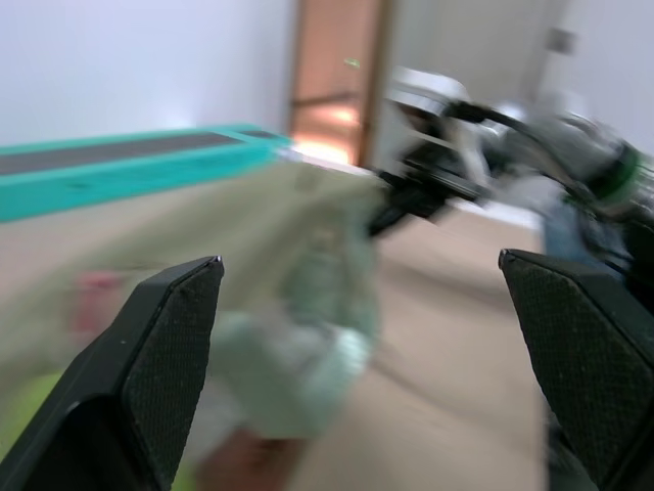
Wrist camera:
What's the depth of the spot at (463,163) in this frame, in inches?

It's 12.3 inches away.

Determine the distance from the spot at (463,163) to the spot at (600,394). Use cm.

Roughly 26.9 centimetres in a straight line.

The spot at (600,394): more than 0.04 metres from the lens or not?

Yes.

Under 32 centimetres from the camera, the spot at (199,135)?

No.

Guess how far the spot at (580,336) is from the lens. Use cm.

Depth: 7.0 centimetres.

